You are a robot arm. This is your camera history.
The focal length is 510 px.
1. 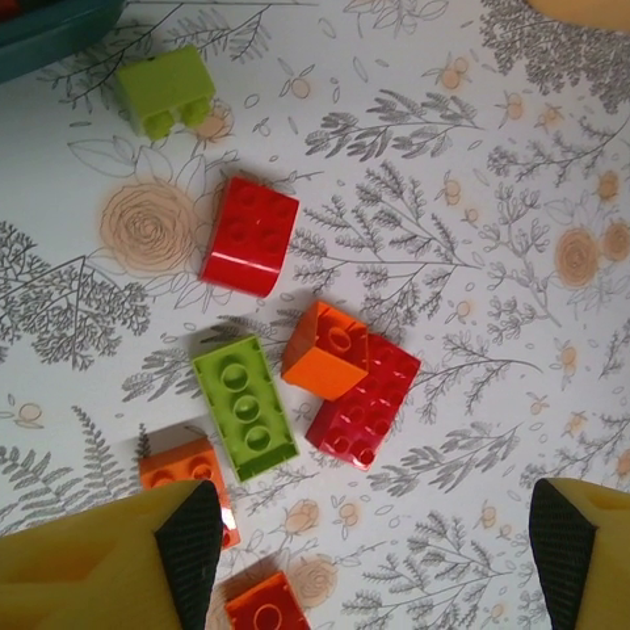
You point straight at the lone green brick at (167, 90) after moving 7.7 cm to the left and 6.5 cm up.
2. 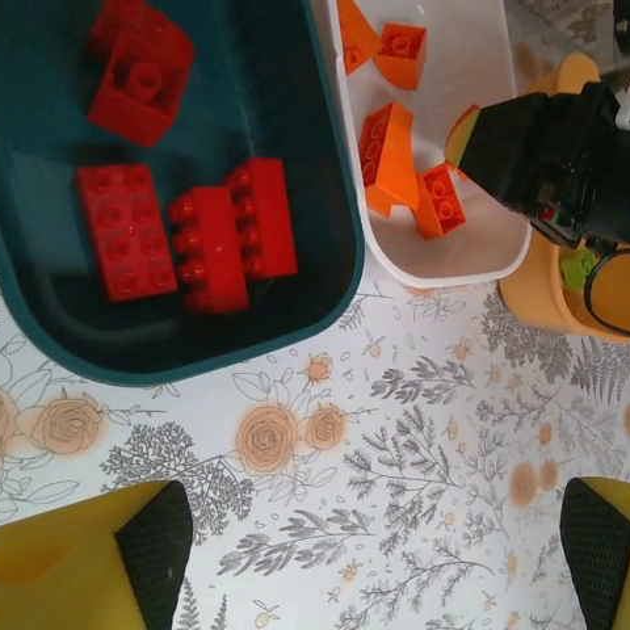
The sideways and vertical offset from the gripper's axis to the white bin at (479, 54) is 8.6 cm to the right and 8.2 cm up.
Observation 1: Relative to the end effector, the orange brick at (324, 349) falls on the left.
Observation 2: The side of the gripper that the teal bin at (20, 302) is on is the left.
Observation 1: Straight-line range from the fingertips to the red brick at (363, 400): 16.1 cm.
